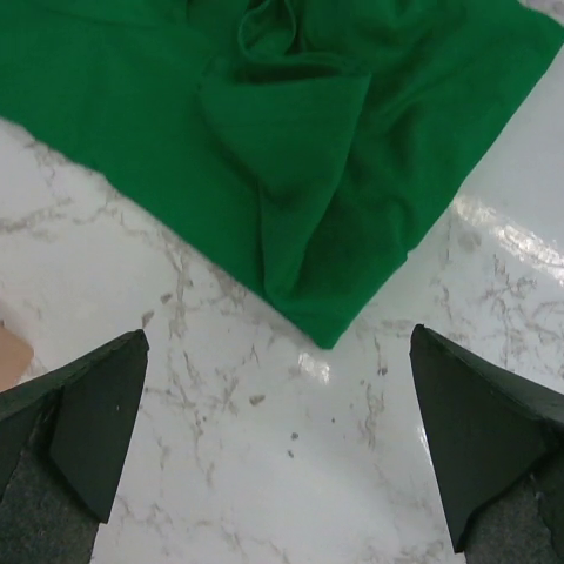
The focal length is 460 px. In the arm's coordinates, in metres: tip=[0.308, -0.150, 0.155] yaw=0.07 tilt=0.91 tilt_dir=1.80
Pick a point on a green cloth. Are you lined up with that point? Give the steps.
Green cloth: at (300, 135)
Spot straight below the gripper: (320, 319)
Gap right in the picture ≈ -0.008 m
Gap up in the picture ≈ 0.102 m
Picture right, in the arm's axes = (cos(yaw), sin(yaw)) = (cos(0.07), sin(0.07)) = (0.998, 0.070)
Picture up, in the arm's axes = (-sin(yaw), cos(yaw)) = (-0.070, 0.998)
Move = gap right × picture right + gap up × picture up = -0.008 × (0.998, 0.070) + 0.102 × (-0.070, 0.998) = (-0.015, 0.101) m
Target = tip + move = (0.308, -0.150) + (-0.015, 0.101) = (0.293, -0.049) m
Distance to move = √((-0.015)² + 0.101²) = 0.102 m
Lined up (within 0.02 m)? 0.102 ≥ 0.02, so no
